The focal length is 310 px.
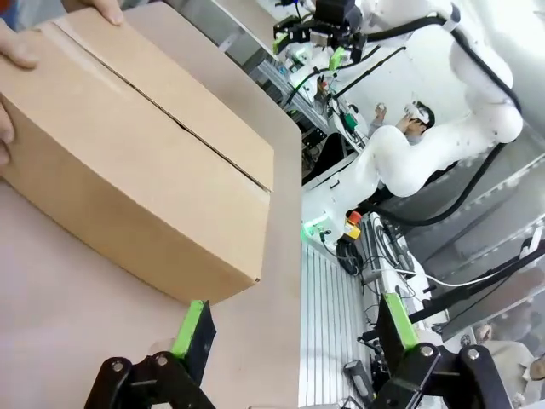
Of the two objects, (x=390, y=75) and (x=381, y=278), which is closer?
(x=381, y=278)

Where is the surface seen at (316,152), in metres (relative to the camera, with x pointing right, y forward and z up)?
(0.341, 2.364, 0.443)

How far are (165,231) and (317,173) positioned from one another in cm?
214.6

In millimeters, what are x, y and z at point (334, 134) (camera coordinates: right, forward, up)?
(480, 2328, 582)

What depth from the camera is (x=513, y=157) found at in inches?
97.74

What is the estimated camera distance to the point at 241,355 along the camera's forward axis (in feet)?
1.181

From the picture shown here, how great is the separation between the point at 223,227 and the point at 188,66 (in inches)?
18.93

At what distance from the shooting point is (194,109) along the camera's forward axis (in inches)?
14.05

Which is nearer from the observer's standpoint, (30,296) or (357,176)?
(30,296)

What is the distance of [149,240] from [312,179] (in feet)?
6.644

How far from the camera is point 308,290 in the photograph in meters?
0.805

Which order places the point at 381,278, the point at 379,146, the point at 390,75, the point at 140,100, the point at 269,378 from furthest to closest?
the point at 390,75, the point at 381,278, the point at 379,146, the point at 269,378, the point at 140,100

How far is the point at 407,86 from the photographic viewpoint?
2792 mm

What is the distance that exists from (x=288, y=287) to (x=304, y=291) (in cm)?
29.7

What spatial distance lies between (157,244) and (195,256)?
0.037m

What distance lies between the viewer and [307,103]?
1.810 meters

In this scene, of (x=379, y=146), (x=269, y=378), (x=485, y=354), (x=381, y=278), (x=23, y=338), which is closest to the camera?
(x=485, y=354)

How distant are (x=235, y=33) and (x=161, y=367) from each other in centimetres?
187.4

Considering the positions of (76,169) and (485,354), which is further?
(76,169)

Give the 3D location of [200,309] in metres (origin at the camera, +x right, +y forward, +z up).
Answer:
(-0.030, 0.122, -0.042)

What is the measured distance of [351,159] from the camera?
6.564 ft

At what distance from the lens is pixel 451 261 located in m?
2.953

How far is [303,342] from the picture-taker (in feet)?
2.242
